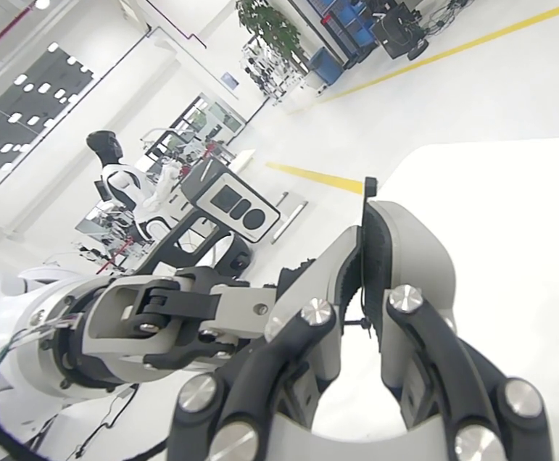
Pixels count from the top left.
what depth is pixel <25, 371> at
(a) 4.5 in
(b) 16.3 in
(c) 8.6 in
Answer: (c)
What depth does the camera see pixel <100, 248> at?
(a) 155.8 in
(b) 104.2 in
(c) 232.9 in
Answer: (c)
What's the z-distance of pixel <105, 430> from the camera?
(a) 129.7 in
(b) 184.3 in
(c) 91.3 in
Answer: (a)
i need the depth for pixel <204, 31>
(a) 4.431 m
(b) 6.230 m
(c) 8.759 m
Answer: (b)
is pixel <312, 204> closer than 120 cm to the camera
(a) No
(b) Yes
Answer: (a)
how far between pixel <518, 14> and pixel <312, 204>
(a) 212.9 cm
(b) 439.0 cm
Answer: (a)
